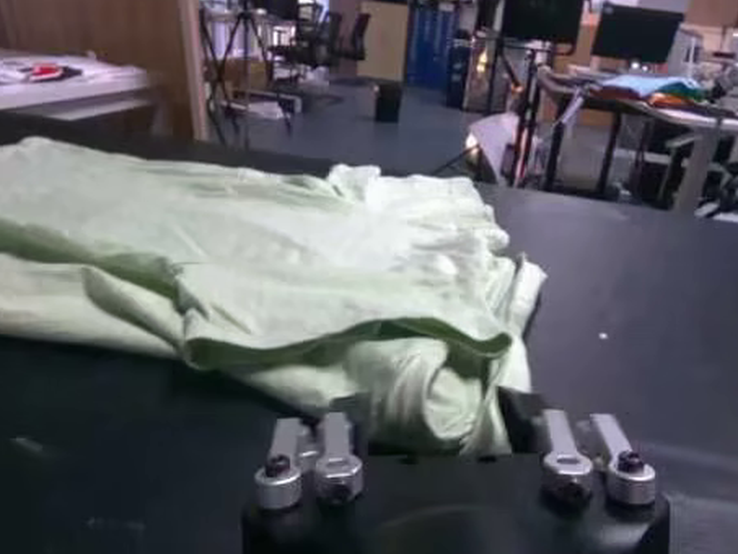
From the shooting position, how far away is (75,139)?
66.6cm

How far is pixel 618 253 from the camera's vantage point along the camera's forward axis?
1.527 ft

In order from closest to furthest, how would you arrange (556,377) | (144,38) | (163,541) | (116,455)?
(163,541) < (116,455) < (556,377) < (144,38)

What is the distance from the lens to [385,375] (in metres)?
0.254

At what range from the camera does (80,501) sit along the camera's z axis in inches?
8.27

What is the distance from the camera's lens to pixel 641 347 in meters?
0.327

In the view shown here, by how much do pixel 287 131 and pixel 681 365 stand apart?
4449 mm

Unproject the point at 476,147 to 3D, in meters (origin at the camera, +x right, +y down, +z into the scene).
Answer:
(0.744, -0.889, 3.643)

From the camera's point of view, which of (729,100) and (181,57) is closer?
(181,57)

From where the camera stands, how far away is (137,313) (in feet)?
0.963

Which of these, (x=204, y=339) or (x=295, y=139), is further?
(x=295, y=139)

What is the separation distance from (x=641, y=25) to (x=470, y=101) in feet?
9.685

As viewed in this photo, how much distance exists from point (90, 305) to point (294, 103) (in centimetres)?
523.5

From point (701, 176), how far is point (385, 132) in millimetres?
3519

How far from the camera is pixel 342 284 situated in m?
0.311

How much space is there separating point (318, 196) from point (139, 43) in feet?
4.317

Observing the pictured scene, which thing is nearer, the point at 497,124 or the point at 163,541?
the point at 163,541

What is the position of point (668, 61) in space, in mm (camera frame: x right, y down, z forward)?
(2002, -1441, 3413)

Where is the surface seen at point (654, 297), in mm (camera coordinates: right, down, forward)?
(218, 16, 393)

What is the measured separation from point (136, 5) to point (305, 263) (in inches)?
56.91

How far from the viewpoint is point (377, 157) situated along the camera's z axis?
398.0 centimetres

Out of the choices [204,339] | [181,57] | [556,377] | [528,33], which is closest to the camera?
[204,339]

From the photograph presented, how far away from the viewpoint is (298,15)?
20.376 ft
